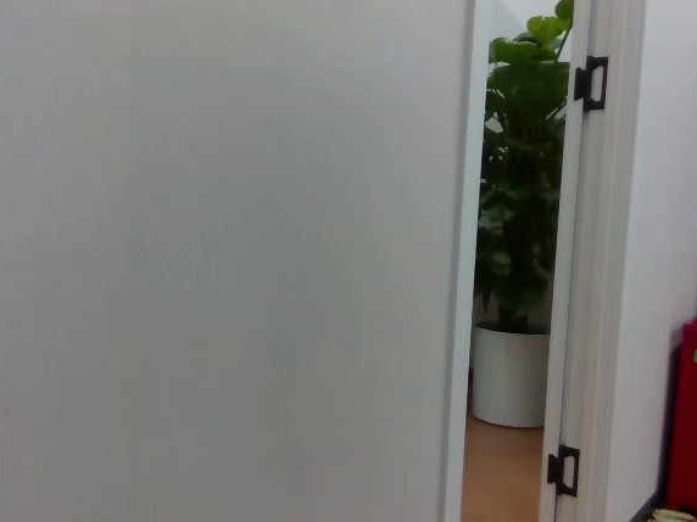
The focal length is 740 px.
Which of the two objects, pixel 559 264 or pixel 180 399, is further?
pixel 559 264

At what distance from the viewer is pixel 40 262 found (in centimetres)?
52.6

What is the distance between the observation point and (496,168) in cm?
260.5

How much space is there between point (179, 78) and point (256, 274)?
0.631ft

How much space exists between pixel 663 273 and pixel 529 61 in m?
0.87

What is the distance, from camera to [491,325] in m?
2.82

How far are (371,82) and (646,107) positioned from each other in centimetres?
107.6

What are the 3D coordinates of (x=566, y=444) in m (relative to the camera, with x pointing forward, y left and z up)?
(1.741, -0.513, -0.434)

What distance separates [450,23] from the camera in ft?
3.02

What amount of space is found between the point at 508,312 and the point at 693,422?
0.75m

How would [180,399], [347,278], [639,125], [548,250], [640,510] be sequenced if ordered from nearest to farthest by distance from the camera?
[180,399]
[347,278]
[639,125]
[640,510]
[548,250]

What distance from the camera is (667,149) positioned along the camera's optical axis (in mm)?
1833

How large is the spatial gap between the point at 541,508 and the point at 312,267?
1290 mm

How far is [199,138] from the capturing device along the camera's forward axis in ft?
2.05

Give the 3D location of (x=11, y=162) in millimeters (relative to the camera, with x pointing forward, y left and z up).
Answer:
(501, 225, 66)

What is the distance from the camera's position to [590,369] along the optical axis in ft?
5.56

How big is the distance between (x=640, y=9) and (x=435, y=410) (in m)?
1.07

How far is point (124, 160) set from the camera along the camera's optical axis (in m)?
0.57

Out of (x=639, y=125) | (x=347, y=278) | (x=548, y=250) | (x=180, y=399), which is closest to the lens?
(x=180, y=399)

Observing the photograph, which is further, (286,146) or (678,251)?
(678,251)

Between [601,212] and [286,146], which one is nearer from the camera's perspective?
[286,146]

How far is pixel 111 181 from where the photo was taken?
56.4 cm

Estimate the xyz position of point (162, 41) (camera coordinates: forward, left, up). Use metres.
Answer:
(0.586, 0.145, 0.172)
